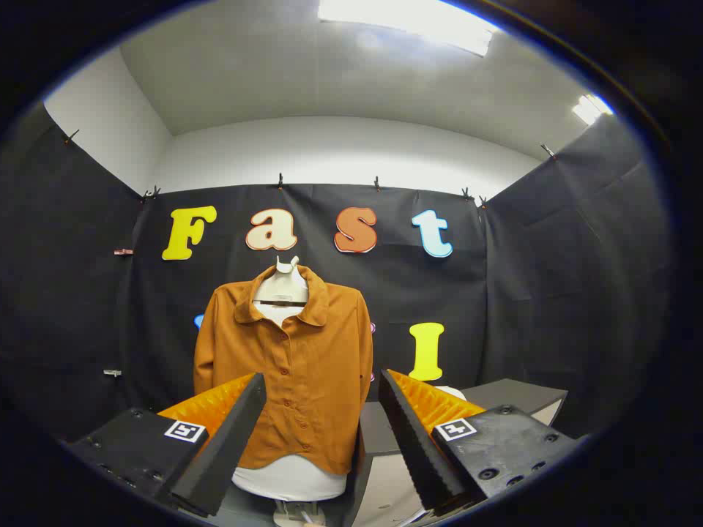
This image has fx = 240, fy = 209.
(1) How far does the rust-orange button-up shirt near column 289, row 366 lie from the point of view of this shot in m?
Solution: 0.485
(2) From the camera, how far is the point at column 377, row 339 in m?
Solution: 0.962
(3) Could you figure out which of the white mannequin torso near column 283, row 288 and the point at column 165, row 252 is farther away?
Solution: point at column 165, row 252
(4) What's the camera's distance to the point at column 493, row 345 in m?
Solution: 0.953
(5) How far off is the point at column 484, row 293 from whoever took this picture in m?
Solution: 1.072
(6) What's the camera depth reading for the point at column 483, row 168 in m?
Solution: 1.900
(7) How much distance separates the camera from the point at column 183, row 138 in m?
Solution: 1.617
